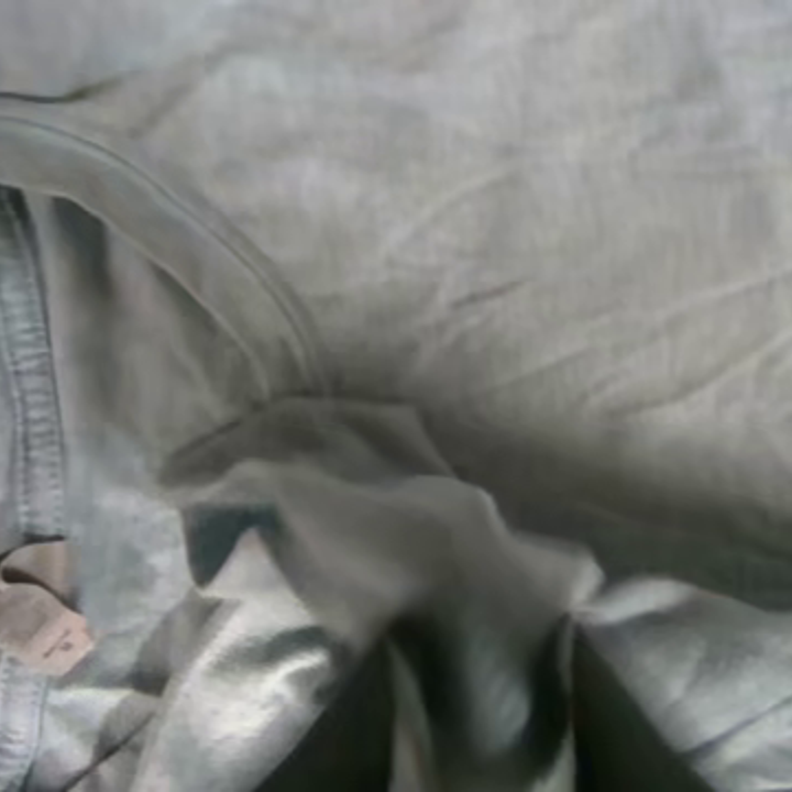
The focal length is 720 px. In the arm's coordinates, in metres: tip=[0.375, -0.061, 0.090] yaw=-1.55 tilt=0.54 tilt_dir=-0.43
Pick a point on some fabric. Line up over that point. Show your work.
Fabric: at (738, 254)
Spot straight below the gripper: (389, 531)
Offset right in the image ~ 0.106 m
Offset up in the image ~ 0.082 m
Image right, in the arm's axes = (cos(yaw), sin(yaw)) = (cos(-1.55), sin(-1.55)) = (0.021, -1.000)
Image up, in the arm's axes = (-sin(yaw), cos(yaw)) = (1.000, 0.021)
Move = offset right * image right + offset up * image up = 0.106 * (0.021, -1.000) + 0.082 * (1.000, 0.021) = (0.084, -0.104) m
New position = tip + move = (0.375, -0.061) + (0.084, -0.104) = (0.459, -0.165) m
Length of the move = sqrt(0.084**2 + (-0.104)**2) = 0.134 m
Already lined up (within 0.02 m)? 0.134 >= 0.02, so no
